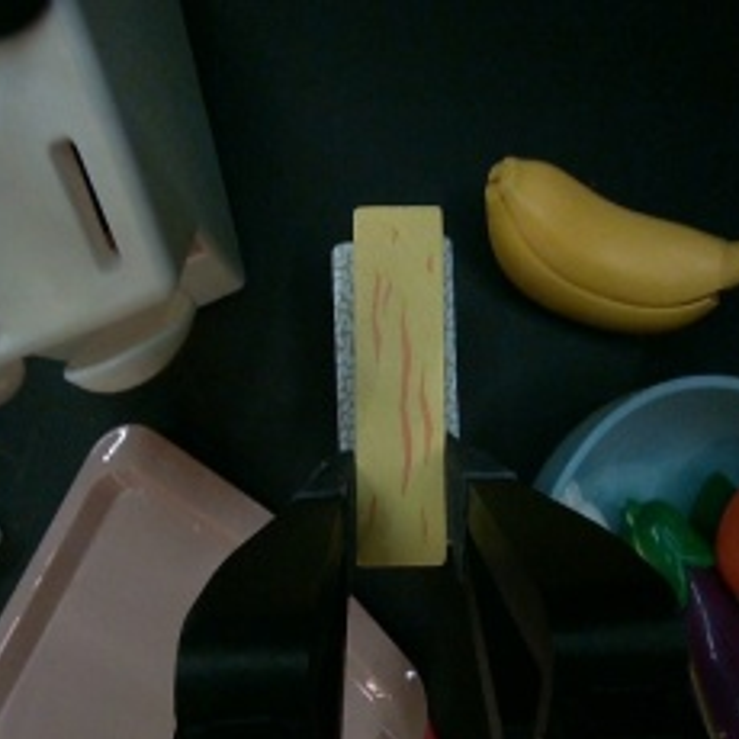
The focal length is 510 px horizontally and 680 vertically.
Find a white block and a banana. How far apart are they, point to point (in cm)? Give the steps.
White block: at (75, 178), depth ~ 8.2 cm
Banana: at (621, 242), depth ~ 16.7 cm
Difference across the image ~ 13.2 cm
Depth difference = 16.7 - 8.2 = 8.5 cm
Total distance = sqrt(difference across the image**2 + depth difference**2) = sqrt(13.2**2 + 8.5**2) = 15.7 cm
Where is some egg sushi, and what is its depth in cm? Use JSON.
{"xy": [396, 338], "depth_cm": 12.6}
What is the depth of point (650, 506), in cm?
17.8
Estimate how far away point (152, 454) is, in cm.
17.6
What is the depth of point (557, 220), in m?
0.167
